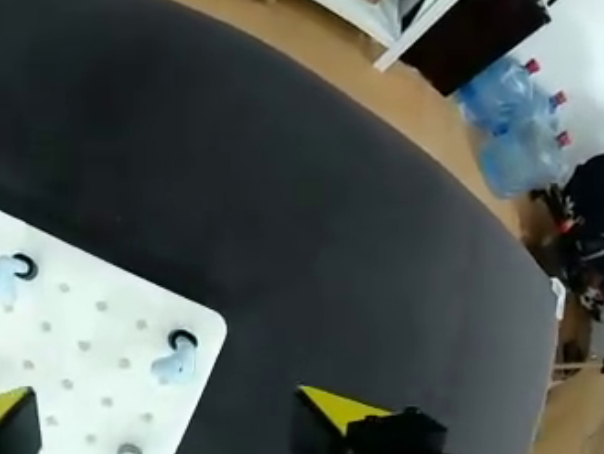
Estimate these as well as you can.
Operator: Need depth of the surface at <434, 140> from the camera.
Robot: 155.5 centimetres, roughly.
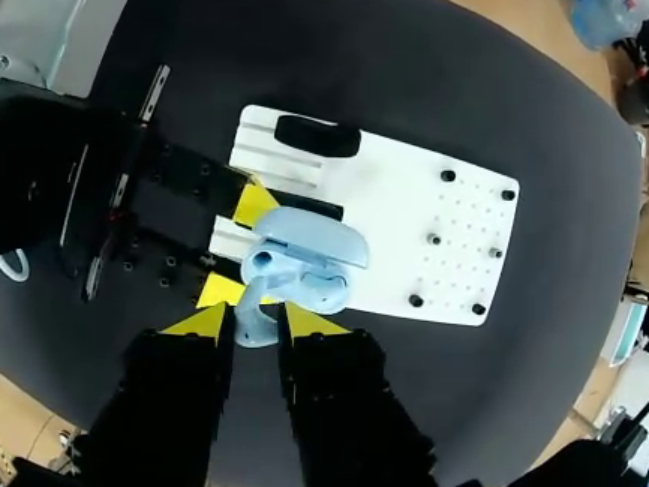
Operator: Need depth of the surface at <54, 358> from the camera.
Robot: 28.1 centimetres, roughly.
